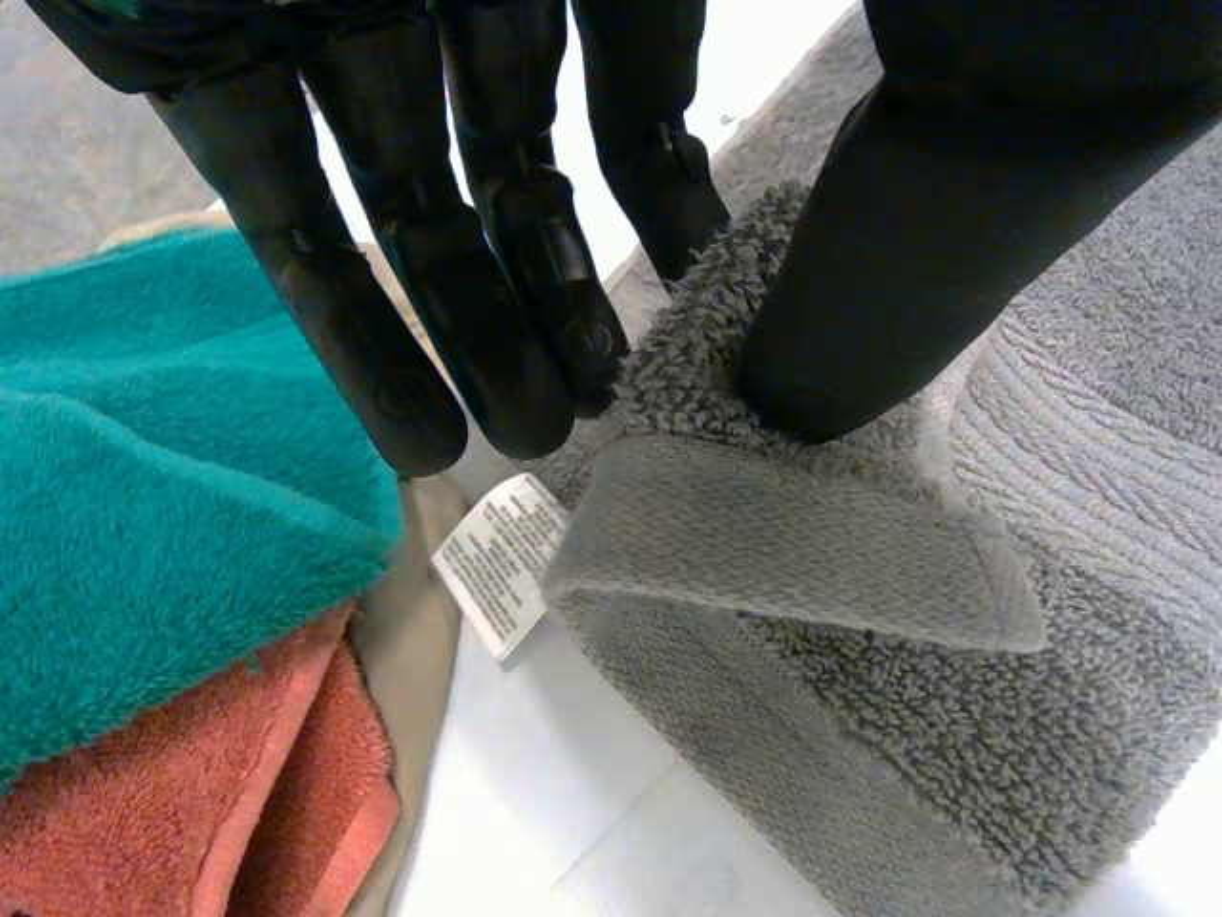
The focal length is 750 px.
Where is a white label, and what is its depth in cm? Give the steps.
Pixel: (503, 568)
Edges: (462, 611), (564, 508)
Apparent size = √((564 − 462)² + (611 − 508)²) = 145 px
Actual size ≈ 4.3 cm
Depth = focal length × actual size ÷ apparent size = 750 × 4.3 ÷ 145 = 22.2 cm
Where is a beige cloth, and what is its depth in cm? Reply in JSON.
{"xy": [411, 648], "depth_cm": 21.9}
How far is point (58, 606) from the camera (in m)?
0.175
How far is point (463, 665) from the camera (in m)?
0.216
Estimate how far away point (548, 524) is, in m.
0.229
